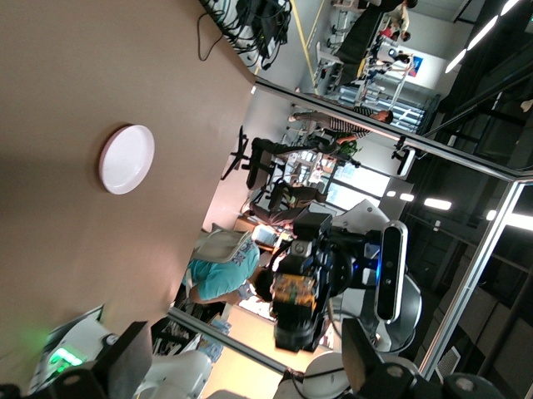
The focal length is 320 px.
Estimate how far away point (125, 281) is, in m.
1.085
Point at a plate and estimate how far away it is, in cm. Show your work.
Pixel: (127, 157)
Edges: (115, 193), (137, 125)
Apparent size = √((137 - 115)² + (193 - 125)²) = 71 px
Actual size ≈ 18.4 cm
Depth = focal length × actual size / apparent size = 320 × 18.4 / 71 = 82.9 cm
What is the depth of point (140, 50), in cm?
73.1
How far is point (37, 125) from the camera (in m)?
0.569
